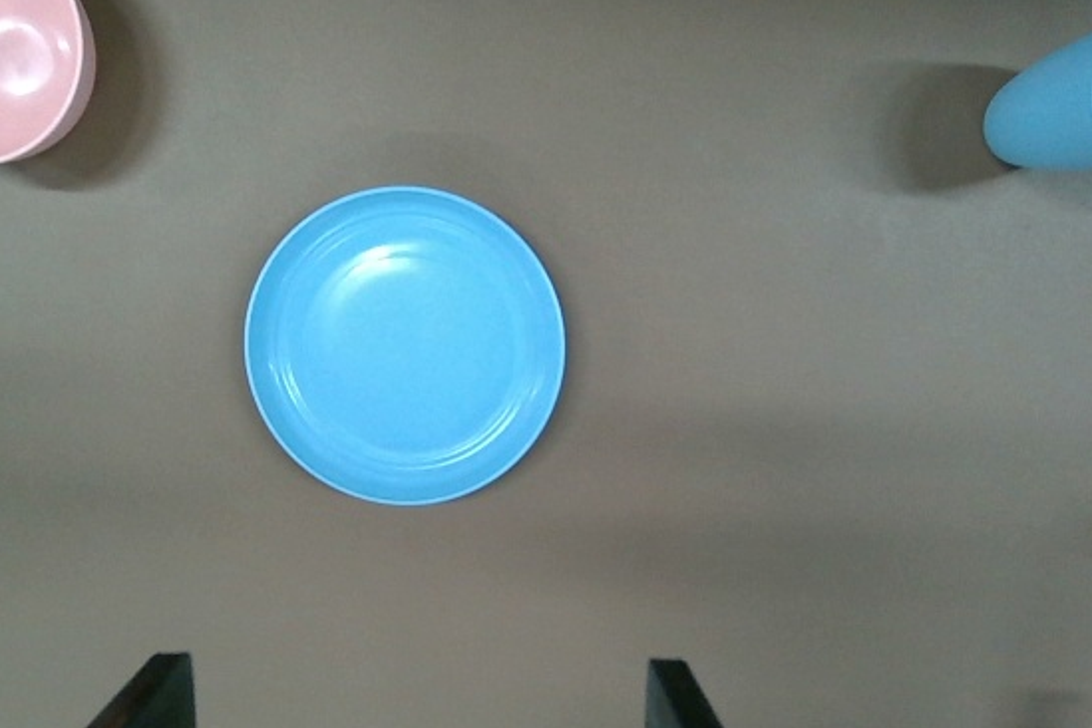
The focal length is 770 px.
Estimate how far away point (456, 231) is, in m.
0.480
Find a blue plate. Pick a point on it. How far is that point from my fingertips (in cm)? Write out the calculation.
Where the fingertips would meet: at (427, 677), depth ≈ 16.4 cm
Blue plate: at (404, 339), depth ≈ 49.4 cm
Forward = object depth − fingertip depth = 49.4 − 16.4 = 33.0 cm
Right of the fingertips ≈ -3.6 cm
Down from the fingertips ≈ -9.7 cm
Distance = √(forward² + right² + down²) = √(33.0² + (-3.6)² + (-9.7)²) = 34.6 cm
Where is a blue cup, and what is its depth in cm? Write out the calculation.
Pixel: (1045, 120)
Edge pixels: (1047, 56), (1047, 168)
Span in pixels = 168 − 56 = 112 px
Physical span ≈ 6.0 cm
Distance from the camera = focal length × physical span / span in pixels = 770 × 6.0 / 112 = 41.2 cm
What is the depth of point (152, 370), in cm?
50.3
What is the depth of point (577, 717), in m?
0.543
